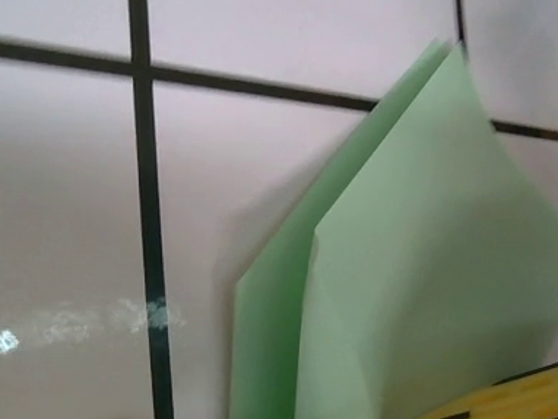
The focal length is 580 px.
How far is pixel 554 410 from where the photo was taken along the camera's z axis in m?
0.114

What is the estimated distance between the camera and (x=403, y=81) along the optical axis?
0.516ft

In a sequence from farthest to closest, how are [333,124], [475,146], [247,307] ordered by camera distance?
[475,146] > [333,124] > [247,307]

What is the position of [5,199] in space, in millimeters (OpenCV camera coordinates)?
(-45, -2, 98)

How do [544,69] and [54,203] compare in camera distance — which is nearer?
[54,203]

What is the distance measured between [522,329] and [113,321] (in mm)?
128

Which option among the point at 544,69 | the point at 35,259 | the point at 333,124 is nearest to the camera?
the point at 35,259

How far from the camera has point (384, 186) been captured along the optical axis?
14.8 cm

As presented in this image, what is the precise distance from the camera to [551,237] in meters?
0.189

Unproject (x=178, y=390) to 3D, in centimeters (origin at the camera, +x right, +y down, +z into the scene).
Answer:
(-1.9, 3.5, 11.0)

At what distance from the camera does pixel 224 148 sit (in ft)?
0.404

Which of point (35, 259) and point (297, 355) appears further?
point (297, 355)

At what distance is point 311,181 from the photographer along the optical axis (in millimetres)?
135

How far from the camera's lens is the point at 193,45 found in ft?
0.401

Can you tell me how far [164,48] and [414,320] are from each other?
0.089 metres

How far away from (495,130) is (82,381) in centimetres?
13.9

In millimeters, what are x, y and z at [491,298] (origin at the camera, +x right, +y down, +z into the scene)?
(63, 26, 167)

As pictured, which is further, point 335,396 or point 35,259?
point 335,396

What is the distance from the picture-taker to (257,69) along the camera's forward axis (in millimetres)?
131

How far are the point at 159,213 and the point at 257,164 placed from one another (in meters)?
0.025

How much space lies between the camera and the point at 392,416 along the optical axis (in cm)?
14.0

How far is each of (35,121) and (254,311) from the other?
5.5cm
